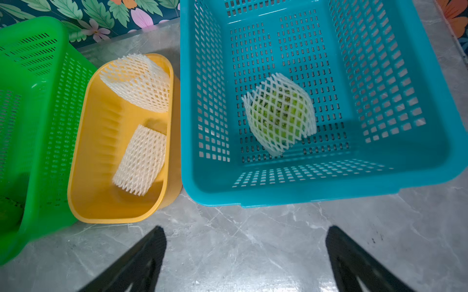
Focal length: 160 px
how much left or right till im lined up with the blue basket near 316,192 Answer: 67mm right
For this image, determine the depth of the blue basket near 316,192. Answer: about 150mm
